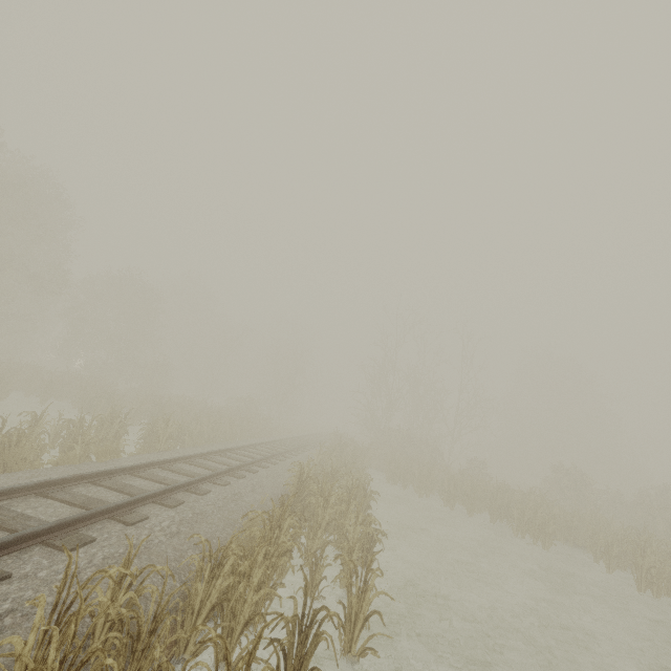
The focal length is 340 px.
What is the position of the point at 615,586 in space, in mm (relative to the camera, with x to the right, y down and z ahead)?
(9659, 8648, 11555)

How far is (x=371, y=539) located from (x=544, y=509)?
11621 mm

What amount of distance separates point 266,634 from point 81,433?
28.9 feet

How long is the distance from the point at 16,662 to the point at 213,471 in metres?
8.48

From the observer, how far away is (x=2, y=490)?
18.0ft

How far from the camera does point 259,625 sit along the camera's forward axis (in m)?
5.21

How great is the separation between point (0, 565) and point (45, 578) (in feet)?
1.84

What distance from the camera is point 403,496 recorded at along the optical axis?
59.6 feet

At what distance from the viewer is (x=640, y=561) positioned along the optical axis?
11.3m

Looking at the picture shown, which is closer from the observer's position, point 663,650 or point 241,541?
point 241,541

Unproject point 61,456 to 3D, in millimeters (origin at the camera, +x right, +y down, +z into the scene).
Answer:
(-7163, 3164, 8766)

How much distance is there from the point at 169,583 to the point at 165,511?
85.5 inches

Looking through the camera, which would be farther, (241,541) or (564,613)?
(564,613)

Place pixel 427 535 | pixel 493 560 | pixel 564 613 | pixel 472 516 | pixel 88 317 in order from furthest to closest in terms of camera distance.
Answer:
1. pixel 88 317
2. pixel 472 516
3. pixel 427 535
4. pixel 493 560
5. pixel 564 613

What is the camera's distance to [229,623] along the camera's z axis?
14.3 feet

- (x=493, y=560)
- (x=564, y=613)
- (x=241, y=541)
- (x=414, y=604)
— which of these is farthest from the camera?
(x=493, y=560)

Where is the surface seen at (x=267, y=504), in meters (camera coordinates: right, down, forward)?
(-1.87, 4.68, 9.27)

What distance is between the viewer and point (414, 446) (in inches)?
1118

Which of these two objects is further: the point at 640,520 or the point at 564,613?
the point at 640,520

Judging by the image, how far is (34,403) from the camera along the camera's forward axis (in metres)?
19.5

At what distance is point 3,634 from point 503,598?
10.4m
